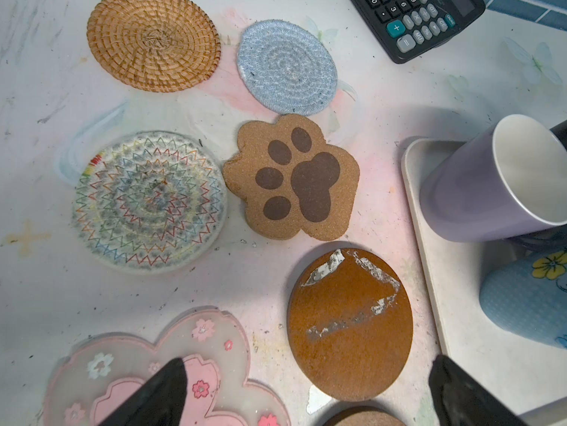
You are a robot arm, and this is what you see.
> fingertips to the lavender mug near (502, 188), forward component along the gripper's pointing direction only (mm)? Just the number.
110
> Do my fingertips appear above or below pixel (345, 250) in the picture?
below
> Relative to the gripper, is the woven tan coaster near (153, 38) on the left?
yes
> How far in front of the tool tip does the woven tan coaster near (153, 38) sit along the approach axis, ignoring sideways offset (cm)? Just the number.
20.9
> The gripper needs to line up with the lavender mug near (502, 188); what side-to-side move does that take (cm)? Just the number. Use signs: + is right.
14.4
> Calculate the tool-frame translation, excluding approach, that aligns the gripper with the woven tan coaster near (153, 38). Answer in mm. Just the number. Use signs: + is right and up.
(-135, 122)
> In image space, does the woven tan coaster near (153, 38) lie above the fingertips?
yes
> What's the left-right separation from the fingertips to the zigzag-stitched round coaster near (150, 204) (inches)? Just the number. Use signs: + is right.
-4.6
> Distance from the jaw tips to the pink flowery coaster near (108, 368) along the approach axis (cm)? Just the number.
4.6
